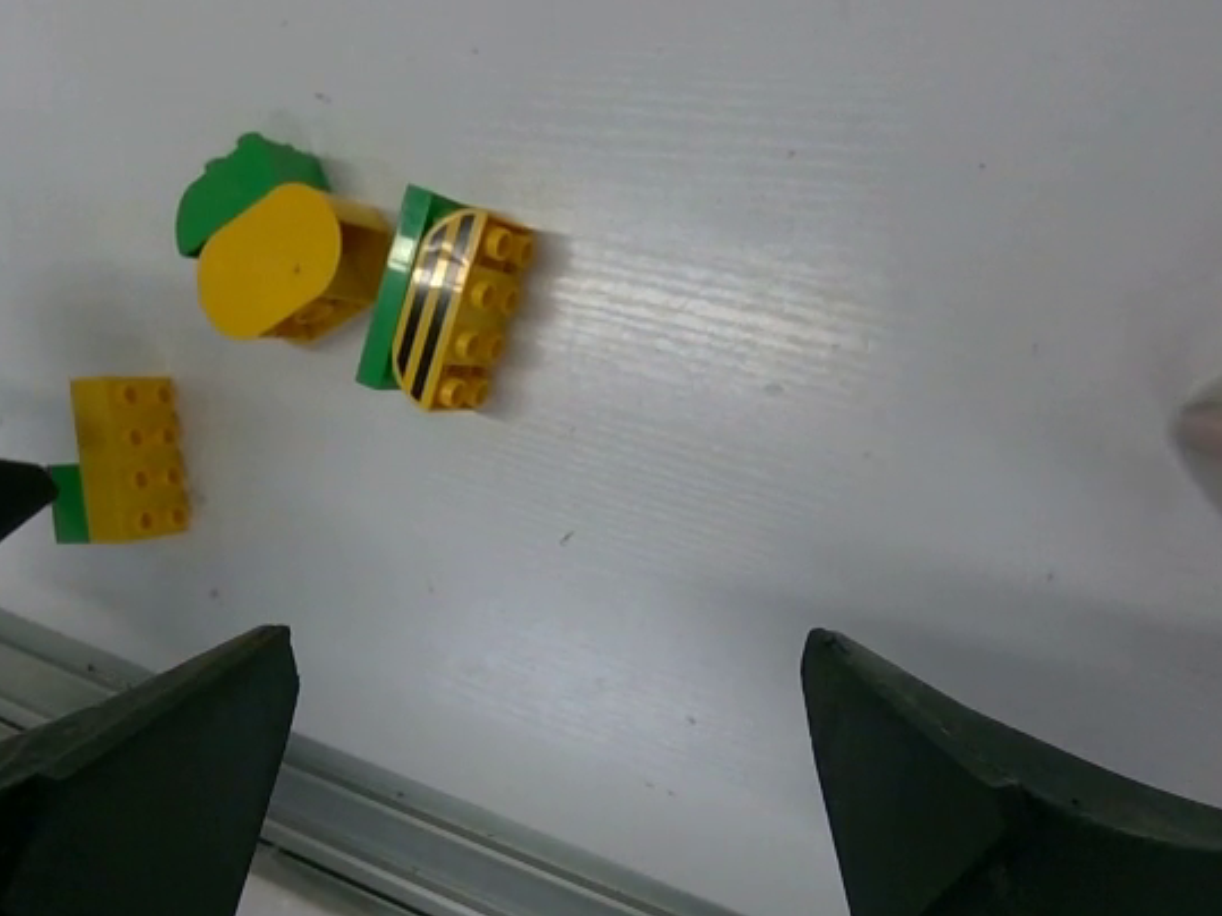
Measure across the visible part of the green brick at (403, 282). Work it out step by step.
Real span ≈ 6.3 cm
Edge pixels: (367, 386), (435, 194)
Span in pixels = √((435 − 367)² + (386 − 194)²) = 204 px
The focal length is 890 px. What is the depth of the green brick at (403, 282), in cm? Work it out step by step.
Depth = focal length × real span / span in pixels = 890 × 6.3 / 204 = 27.5 cm
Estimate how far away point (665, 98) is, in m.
0.266
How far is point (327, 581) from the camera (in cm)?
34.0
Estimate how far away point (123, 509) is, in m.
0.336
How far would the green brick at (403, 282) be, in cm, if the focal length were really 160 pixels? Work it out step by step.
Depth = focal length × real span / span in pixels = 160 × 6.3 / 204 = 4.9 cm
